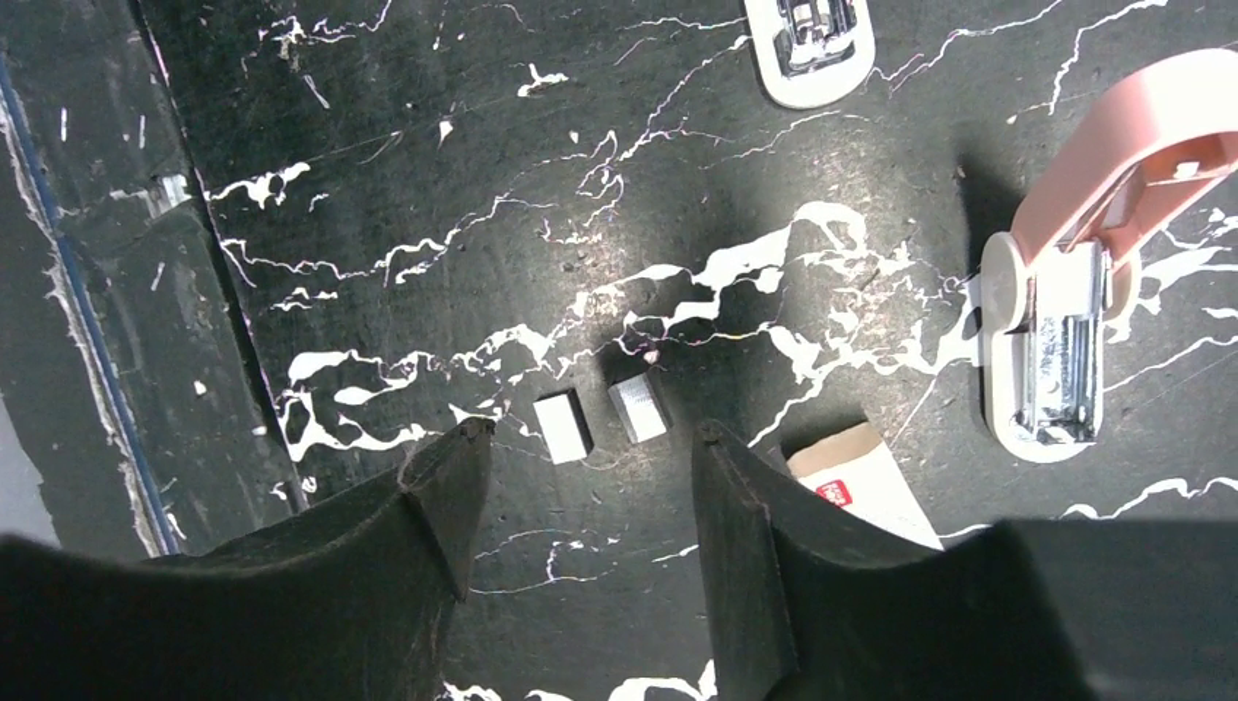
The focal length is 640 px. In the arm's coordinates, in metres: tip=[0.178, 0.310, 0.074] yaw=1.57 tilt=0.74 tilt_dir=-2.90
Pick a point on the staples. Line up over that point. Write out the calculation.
Staples: pixel (638, 411)
Going straight down, the gripper lands at: (632, 383)
Gap right in the image ≈ 0.002 m
Gap up in the image ≈ -0.009 m
Image right, in the arm's axes = (cos(yaw), sin(yaw)) = (cos(1.57), sin(1.57)) = (0.001, 1.000)
Image up, in the arm's axes = (-sin(yaw), cos(yaw)) = (-1.000, 0.001)
Move = gap right × image right + gap up × image up = 0.002 × (0.001, 1.000) + (-0.009) × (-1.000, 0.001) = (0.009, 0.002) m
Target = tip + move = (0.178, 0.310) + (0.009, 0.002) = (0.187, 0.312) m
Distance to move = √(0.009² + 0.002²) = 0.009 m
Lined up to begin with (within 0.02 m)? 0.009 < 0.02, so yes
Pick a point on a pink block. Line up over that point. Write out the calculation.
Pink block: pixel (1132, 139)
Going straight down, the gripper lands at: (632, 383)
Gap right in the image ≈ 0.102 m
Gap up in the image ≈ 0.060 m
Image right, in the arm's axes = (cos(yaw), sin(yaw)) = (cos(1.57), sin(1.57)) = (0.001, 1.000)
Image up, in the arm's axes = (-sin(yaw), cos(yaw)) = (-1.000, 0.001)
Move = gap right × image right + gap up × image up = 0.102 × (0.001, 1.000) + 0.060 × (-1.000, 0.001) = (-0.060, 0.102) m
Target = tip + move = (0.178, 0.310) + (-0.060, 0.102) = (0.118, 0.412) m
Distance to move = √((-0.060)² + 0.102²) = 0.118 m
Lined up to begin with (within 0.02 m)? 0.118 ≥ 0.02, so no
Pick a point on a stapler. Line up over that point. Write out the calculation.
Stapler: pixel (806, 32)
Going straight down, the gripper lands at: (632, 383)
Gap right in the image ≈ 0.050 m
Gap up in the image ≈ 0.100 m
Image right, in the arm's axes = (cos(yaw), sin(yaw)) = (cos(1.57), sin(1.57)) = (0.001, 1.000)
Image up, in the arm's axes = (-sin(yaw), cos(yaw)) = (-1.000, 0.001)
Move = gap right × image right + gap up × image up = 0.050 × (0.001, 1.000) + 0.100 × (-1.000, 0.001) = (-0.100, 0.050) m
Target = tip + move = (0.178, 0.310) + (-0.100, 0.050) = (0.078, 0.360) m
Distance to move = √((-0.100)² + 0.050²) = 0.112 m
Lined up to begin with (within 0.02 m)? 0.112 ≥ 0.02, so no
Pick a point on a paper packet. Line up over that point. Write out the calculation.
Paper packet: pixel (860, 479)
Going straight down, the gripper lands at: (632, 383)
Gap right in the image ≈ 0.068 m
Gap up in the image ≈ -0.021 m
Image right, in the arm's axes = (cos(yaw), sin(yaw)) = (cos(1.57), sin(1.57)) = (0.001, 1.000)
Image up, in the arm's axes = (-sin(yaw), cos(yaw)) = (-1.000, 0.001)
Move = gap right × image right + gap up × image up = 0.068 × (0.001, 1.000) + (-0.021) × (-1.000, 0.001) = (0.021, 0.068) m
Target = tip + move = (0.178, 0.310) + (0.021, 0.068) = (0.199, 0.378) m
Distance to move = √(0.021² + 0.068²) = 0.071 m
Lined up to begin with (within 0.02 m)? 0.071 ≥ 0.02, so no
